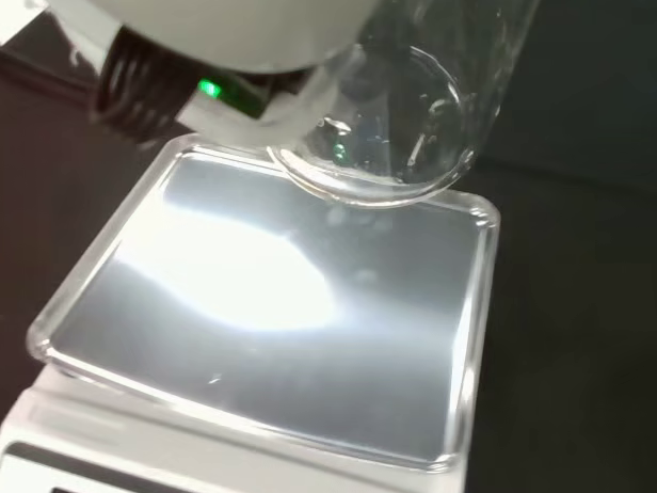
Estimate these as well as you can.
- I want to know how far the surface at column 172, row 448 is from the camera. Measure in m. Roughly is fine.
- ~0.27 m
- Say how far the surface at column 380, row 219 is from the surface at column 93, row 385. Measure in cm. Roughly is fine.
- ~16 cm
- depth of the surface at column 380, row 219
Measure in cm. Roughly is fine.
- ~33 cm
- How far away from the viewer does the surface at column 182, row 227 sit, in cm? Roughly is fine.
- ~32 cm
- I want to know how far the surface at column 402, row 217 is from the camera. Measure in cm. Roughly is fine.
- ~34 cm
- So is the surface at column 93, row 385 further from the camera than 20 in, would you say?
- no
